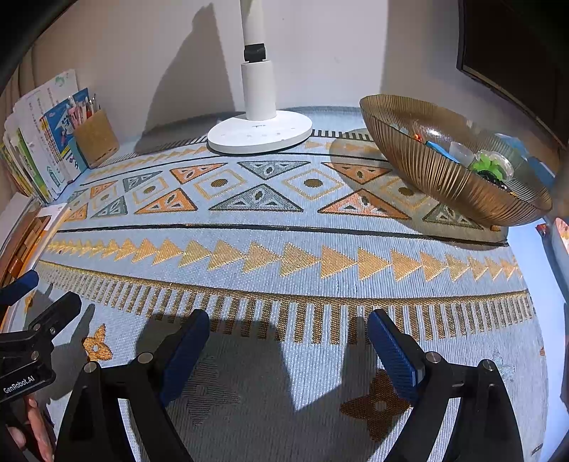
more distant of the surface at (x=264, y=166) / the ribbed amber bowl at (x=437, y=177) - the surface at (x=264, y=166)
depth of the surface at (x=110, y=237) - 18 cm
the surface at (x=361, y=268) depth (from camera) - 15 cm
